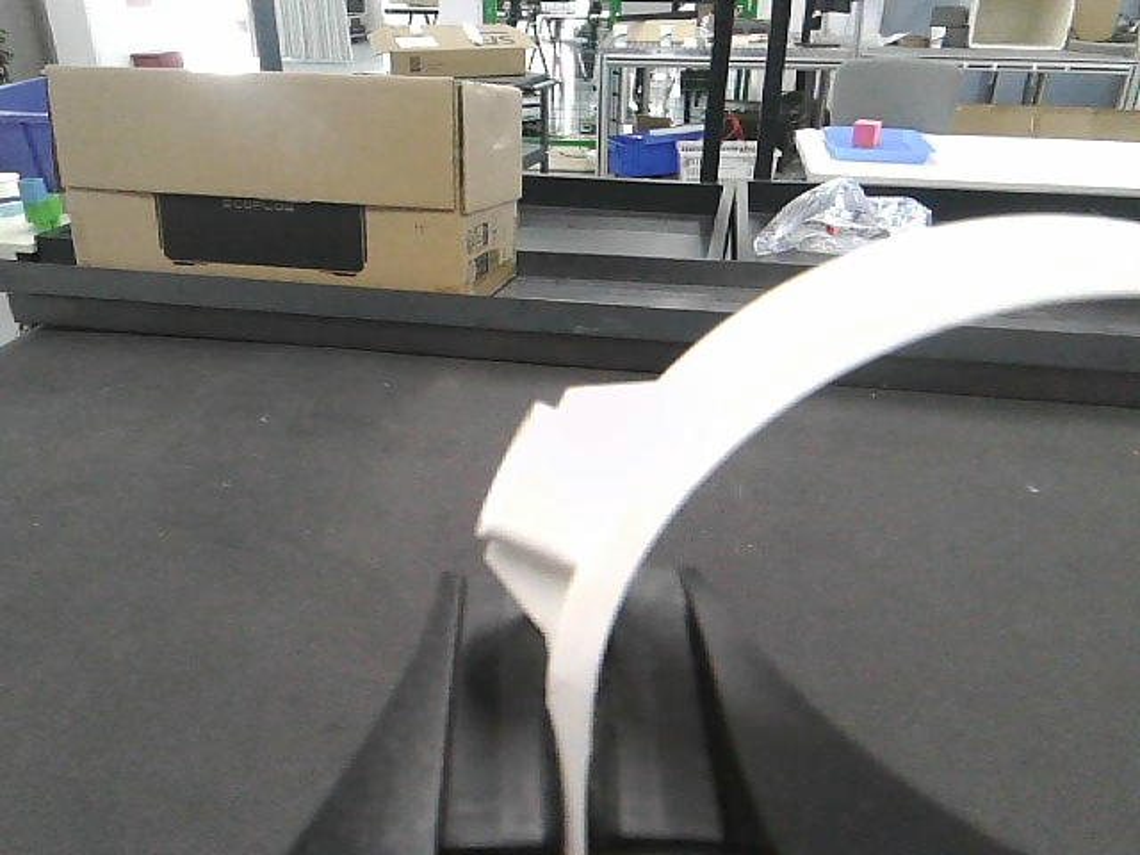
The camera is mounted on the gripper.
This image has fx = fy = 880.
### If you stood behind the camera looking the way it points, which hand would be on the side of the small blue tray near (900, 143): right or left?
Right

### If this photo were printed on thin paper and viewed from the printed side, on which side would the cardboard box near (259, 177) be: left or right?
Left

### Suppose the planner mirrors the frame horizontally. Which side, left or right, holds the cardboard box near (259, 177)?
Right

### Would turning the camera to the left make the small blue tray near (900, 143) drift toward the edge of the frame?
Yes

